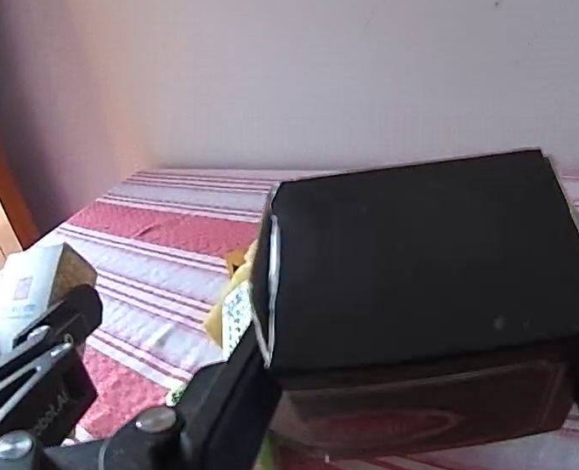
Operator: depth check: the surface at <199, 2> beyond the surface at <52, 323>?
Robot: Yes.
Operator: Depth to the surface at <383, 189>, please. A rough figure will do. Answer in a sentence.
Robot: I'd estimate 11 cm.
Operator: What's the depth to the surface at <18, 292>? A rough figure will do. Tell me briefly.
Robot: Looks like 19 cm.
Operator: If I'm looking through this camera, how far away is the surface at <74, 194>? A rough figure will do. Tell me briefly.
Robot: 84 cm, roughly.
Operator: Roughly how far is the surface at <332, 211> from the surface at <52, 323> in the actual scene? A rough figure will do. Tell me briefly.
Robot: Estimated: 12 cm.
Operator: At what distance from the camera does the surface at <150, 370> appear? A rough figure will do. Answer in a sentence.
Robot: It's 30 cm away.
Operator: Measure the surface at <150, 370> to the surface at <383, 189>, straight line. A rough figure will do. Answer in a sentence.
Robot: That's roughly 24 cm.
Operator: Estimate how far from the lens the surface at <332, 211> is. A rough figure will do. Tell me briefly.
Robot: About 11 cm from the camera.
